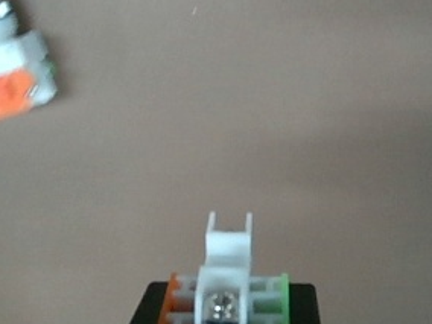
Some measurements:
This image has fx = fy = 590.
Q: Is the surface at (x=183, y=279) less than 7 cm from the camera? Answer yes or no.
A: No.
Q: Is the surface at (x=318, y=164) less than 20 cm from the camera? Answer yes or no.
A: No.
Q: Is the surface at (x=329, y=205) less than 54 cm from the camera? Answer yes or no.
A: Yes.
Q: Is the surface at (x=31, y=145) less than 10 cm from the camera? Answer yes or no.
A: No.
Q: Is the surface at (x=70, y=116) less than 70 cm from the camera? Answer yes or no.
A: Yes.
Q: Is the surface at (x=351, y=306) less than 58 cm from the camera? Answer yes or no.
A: Yes.
